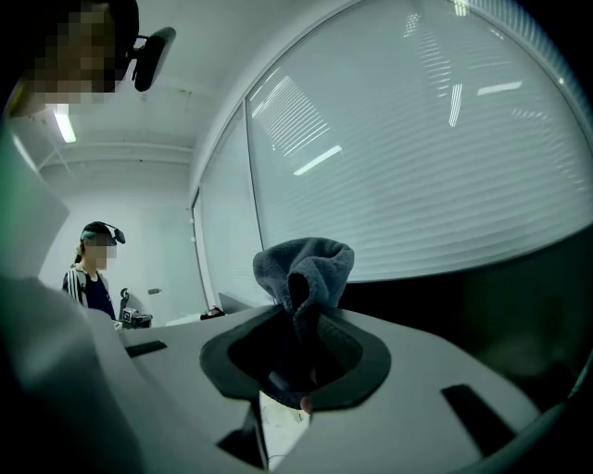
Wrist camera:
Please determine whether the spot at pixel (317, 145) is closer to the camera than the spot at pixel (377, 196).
No.
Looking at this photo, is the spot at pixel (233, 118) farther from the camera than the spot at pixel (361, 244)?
Yes.
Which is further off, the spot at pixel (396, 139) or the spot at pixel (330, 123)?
The spot at pixel (330, 123).
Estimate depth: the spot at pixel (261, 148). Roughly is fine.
About 609 mm.
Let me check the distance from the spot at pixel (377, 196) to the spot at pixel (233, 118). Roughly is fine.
About 1215 mm.
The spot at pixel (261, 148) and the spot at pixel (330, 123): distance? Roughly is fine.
About 379 mm.
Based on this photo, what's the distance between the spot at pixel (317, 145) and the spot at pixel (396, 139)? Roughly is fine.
About 239 mm.
